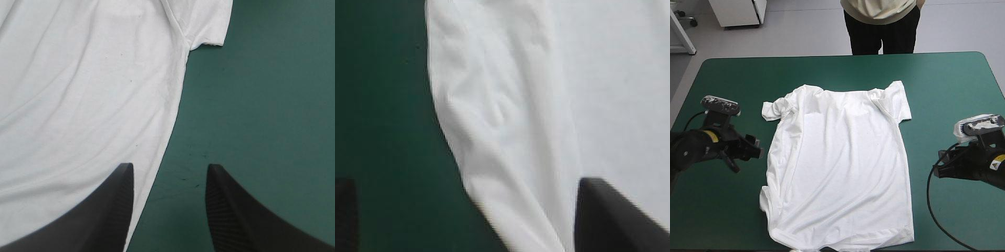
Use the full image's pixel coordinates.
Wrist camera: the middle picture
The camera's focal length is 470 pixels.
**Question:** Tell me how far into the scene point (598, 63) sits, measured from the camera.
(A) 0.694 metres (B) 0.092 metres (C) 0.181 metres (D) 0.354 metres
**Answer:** D

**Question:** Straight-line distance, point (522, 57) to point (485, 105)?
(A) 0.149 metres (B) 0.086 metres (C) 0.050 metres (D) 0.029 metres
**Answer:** C

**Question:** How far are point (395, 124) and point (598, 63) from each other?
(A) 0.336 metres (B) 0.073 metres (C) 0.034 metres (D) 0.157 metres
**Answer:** D

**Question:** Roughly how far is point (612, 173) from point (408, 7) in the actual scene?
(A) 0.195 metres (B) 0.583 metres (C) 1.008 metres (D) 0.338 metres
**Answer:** A

